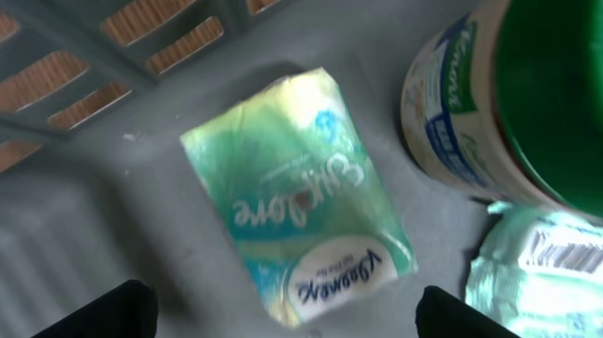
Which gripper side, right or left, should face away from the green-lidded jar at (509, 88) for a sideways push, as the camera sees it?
Left.

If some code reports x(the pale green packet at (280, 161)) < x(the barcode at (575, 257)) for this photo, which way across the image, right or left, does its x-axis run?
Right.

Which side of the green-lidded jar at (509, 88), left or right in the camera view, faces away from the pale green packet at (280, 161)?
Right.

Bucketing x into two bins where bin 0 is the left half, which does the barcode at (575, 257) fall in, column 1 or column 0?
Column 1.

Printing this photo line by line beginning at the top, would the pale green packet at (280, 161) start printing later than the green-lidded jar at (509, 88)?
Yes.

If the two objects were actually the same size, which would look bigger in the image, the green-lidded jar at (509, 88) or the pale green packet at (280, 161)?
The green-lidded jar.

